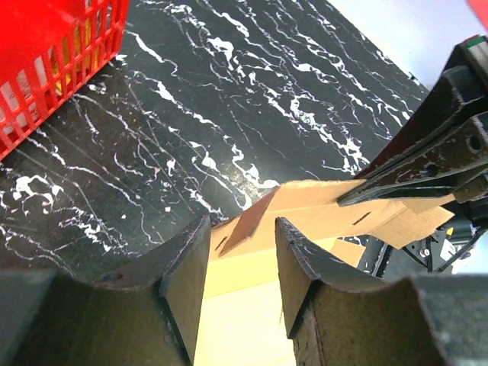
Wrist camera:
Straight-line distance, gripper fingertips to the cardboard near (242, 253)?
about 14.7 centimeters
